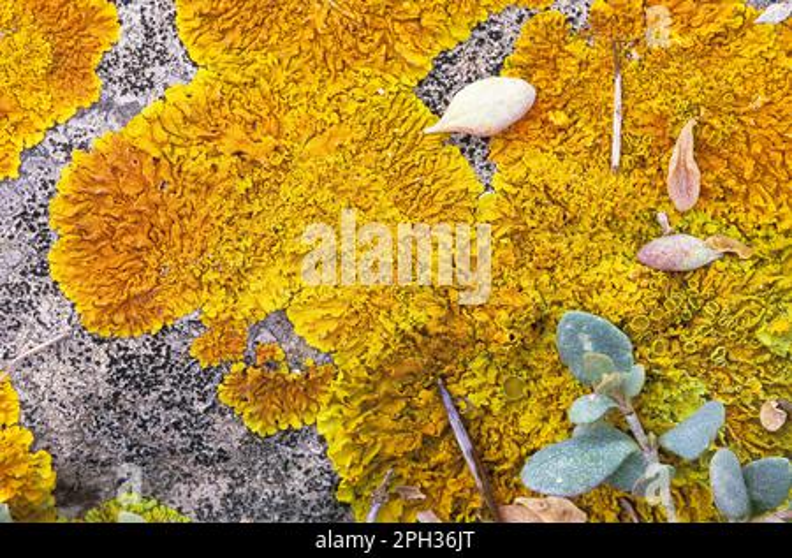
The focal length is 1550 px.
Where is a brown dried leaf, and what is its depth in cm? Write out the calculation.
Pixel: (683, 171)
Endpoints: (683, 210), (690, 120)
Size in pixels = sqrt((690 - 683)^2 + (210 - 120)^2) = 90 px
Real size: about 1.2 cm
Distance from the camera = focal length * real size / size in pixels = 1550 * 1.2 / 90 = 20.7 cm
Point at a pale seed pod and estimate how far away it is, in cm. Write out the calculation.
Pixel: (486, 108)
Endpoints: (425, 131), (535, 90)
Size in pixels = sqrt((535 - 425)^2 + (131 - 90)^2) = 117 px
Real size: about 1.6 cm
Distance from the camera = focal length * real size / size in pixels = 1550 * 1.6 / 117 = 21.2 cm
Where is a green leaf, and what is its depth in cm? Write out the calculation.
Pixel: (578, 462)
Endpoints: (525, 484), (632, 440)
Size in pixels = sqrt((632 - 525)^2 + (484 - 440)^2) = 116 px
Real size: about 1.4 cm
Distance from the camera = focal length * real size / size in pixels = 1550 * 1.4 / 116 = 18.7 cm
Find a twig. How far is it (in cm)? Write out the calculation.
Pixel: (469, 451)
Endpoints: (439, 379), (498, 521)
Size in pixels = sqrt((498 - 439)^2 + (521 - 379)^2) = 154 px
Real size: about 2.0 cm
Distance from the camera = focal length * real size / size in pixels = 1550 * 2.0 / 154 = 20.1 cm
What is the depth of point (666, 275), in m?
0.204
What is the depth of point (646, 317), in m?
0.203
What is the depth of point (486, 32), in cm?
21.2
